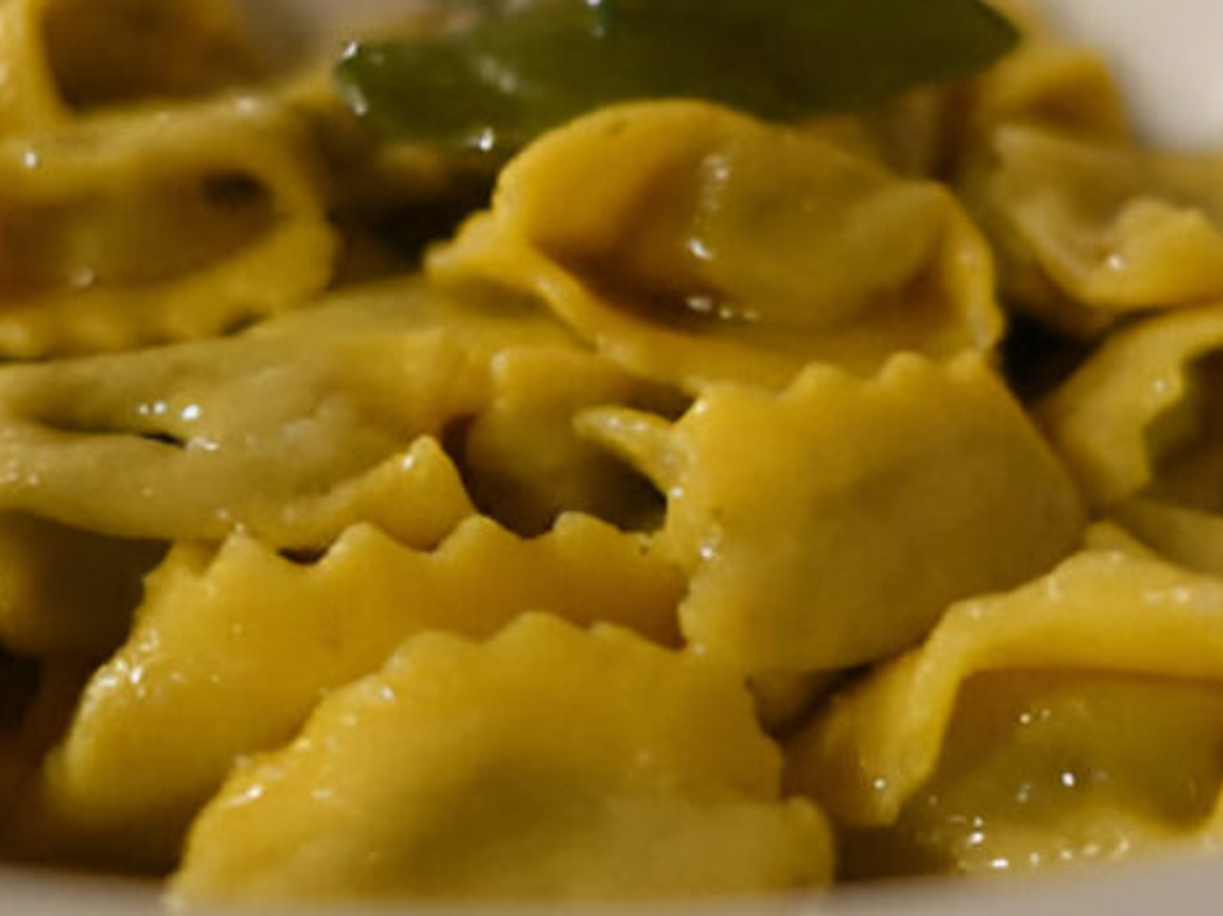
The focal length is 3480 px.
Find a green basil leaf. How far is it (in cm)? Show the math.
Location: (681, 43)
Edge pixels: (340, 93), (991, 6)
Apparent size = √((991 − 340)² + (93 − 6)²) = 657 px
Actual size ≈ 4.7 cm
Depth = focal length × actual size / apparent size = 3480 × 4.7 / 657 = 24.9 cm
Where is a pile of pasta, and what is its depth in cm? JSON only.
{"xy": [472, 475], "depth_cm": 23.8}
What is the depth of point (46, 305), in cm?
25.4
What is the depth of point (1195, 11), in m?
0.303
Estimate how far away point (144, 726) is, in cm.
21.6
